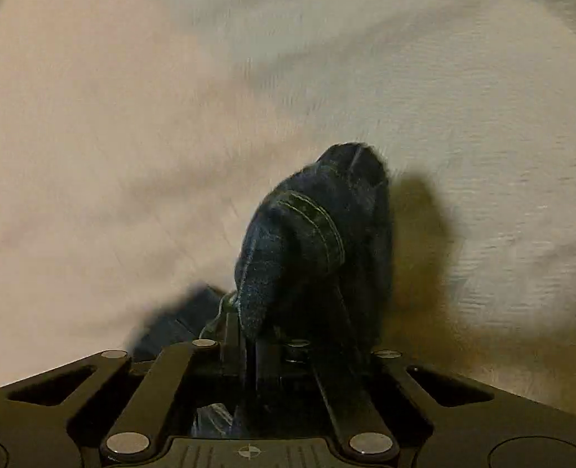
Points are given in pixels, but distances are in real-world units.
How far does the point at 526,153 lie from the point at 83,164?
1.451ft

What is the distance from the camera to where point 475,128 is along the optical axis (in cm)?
25.7

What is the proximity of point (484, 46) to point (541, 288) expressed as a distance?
169 mm

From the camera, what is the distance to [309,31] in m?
0.30

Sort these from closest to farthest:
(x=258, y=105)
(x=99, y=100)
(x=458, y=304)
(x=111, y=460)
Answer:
(x=111, y=460) < (x=458, y=304) < (x=258, y=105) < (x=99, y=100)

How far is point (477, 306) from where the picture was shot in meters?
0.26

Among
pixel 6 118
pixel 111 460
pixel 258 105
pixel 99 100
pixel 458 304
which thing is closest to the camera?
pixel 111 460

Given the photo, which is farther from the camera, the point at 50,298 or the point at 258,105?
the point at 50,298

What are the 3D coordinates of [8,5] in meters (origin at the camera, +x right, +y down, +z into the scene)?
(-0.525, -0.438, 0.568)

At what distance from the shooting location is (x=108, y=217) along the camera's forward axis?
0.41 m

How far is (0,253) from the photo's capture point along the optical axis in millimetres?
538

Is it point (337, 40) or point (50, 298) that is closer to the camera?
point (337, 40)

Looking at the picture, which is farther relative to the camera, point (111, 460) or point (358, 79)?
point (358, 79)

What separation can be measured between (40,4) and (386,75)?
1.888ft

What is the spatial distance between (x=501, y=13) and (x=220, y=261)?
0.30m

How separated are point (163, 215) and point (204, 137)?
0.08 meters

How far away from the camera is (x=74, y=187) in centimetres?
44.2

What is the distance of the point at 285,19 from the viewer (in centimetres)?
31.3

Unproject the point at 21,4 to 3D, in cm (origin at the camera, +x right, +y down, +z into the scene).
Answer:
(-46.6, -41.0, 53.9)

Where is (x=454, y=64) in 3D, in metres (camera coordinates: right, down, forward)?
(0.121, -0.119, 0.261)

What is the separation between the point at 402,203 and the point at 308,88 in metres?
0.12

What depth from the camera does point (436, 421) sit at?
0.06 meters

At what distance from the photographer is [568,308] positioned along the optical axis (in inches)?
8.76
